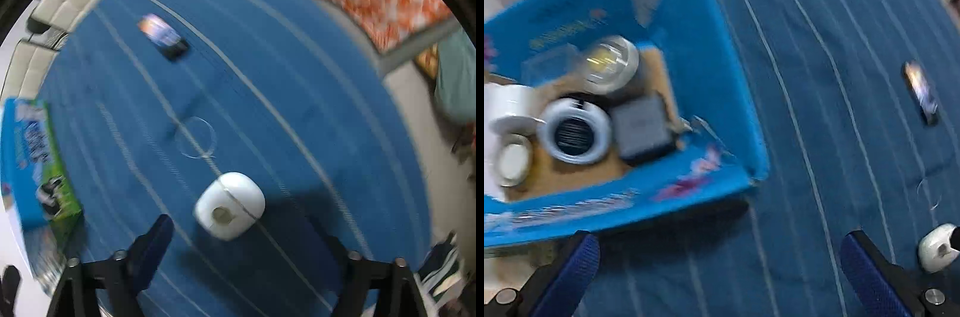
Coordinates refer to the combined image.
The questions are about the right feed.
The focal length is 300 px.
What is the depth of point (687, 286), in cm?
25.6
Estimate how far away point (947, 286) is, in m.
0.228
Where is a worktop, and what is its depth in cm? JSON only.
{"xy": [814, 106], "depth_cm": 29.7}
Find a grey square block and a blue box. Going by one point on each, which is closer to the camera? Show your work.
Grey square block: pixel (643, 126), depth ≈ 26.9 cm
Blue box: pixel (717, 68), depth ≈ 21.9 cm
Depths: 21.9 < 26.9
Closer to the camera: blue box
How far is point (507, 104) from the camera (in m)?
0.265
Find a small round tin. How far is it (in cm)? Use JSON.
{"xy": [513, 158], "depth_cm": 28.2}
